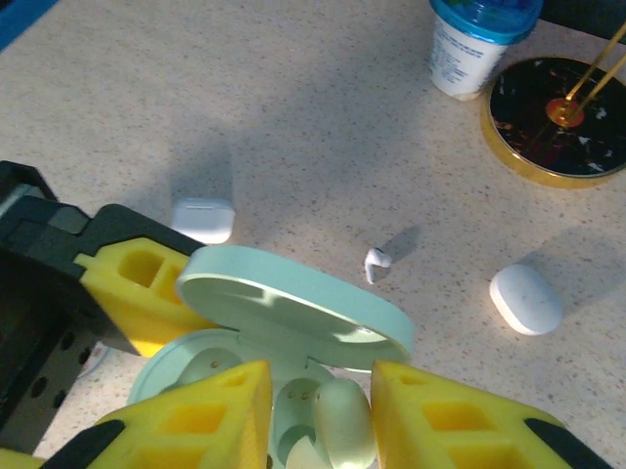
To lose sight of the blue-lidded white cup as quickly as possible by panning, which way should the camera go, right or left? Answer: Left.
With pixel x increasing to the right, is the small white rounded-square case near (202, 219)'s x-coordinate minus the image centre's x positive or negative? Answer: Negative.
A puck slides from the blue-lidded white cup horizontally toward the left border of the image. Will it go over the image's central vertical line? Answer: Yes.
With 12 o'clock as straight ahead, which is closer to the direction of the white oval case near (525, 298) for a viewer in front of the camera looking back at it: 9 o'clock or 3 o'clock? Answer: 9 o'clock.
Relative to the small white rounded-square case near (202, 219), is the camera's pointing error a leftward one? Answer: No.
